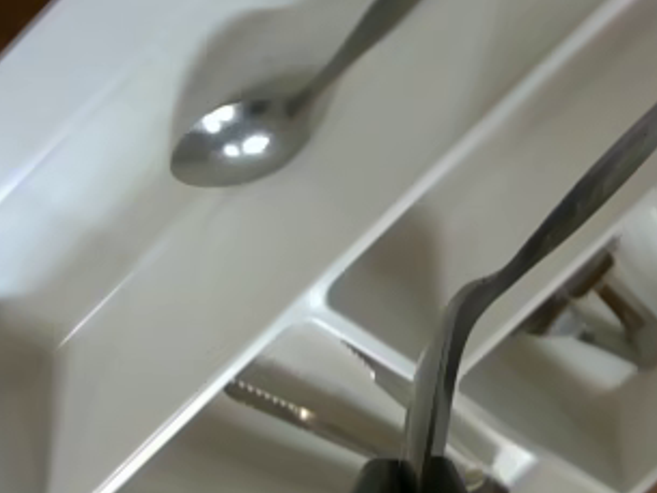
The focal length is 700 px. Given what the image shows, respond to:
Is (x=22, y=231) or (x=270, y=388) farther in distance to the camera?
(x=270, y=388)

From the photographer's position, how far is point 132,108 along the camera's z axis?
0.608 ft

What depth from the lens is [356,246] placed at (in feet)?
0.591

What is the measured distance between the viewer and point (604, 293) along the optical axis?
12.91 inches

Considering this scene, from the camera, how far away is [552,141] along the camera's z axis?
0.240 meters

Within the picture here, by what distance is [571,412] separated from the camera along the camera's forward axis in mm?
382

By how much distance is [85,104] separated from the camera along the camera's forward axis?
12.9 cm

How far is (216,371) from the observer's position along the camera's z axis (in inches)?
7.31

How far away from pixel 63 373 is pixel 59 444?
0.065 feet

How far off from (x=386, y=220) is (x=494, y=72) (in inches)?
1.84

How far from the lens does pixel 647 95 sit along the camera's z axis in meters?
0.229

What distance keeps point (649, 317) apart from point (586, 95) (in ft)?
0.594

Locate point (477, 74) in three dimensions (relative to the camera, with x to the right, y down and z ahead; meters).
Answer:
(0.039, -0.044, 0.177)

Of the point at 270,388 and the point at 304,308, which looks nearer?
the point at 304,308

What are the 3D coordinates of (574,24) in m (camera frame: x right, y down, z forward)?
(0.061, -0.055, 0.168)

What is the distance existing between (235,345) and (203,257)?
2.9cm

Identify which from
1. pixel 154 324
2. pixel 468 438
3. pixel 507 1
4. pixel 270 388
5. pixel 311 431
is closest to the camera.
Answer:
pixel 507 1

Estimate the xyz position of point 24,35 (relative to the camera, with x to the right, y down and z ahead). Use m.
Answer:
(-0.048, -0.034, 0.119)

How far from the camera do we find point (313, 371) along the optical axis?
0.904ft

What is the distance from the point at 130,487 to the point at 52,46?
156mm

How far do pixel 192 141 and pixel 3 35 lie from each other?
0.050 meters

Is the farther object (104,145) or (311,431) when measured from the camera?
(311,431)

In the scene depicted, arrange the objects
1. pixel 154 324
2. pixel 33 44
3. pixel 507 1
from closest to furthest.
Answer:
pixel 33 44 → pixel 507 1 → pixel 154 324
